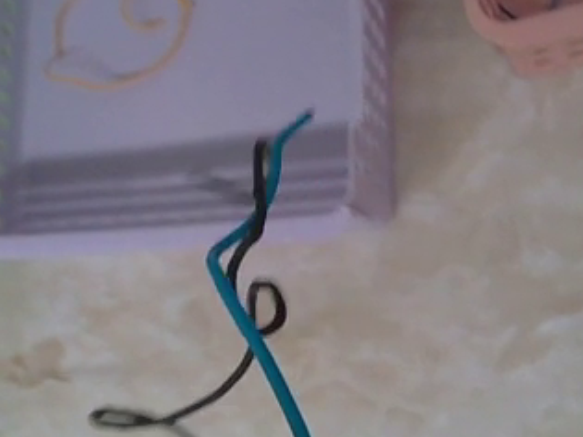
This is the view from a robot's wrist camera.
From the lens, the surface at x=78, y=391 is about 0.416 metres away.
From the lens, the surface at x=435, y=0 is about 0.367 metres away.
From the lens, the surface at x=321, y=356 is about 0.364 metres away.
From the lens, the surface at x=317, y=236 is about 0.286 metres away.
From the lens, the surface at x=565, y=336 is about 0.321 metres away.
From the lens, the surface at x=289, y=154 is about 0.384 metres away.
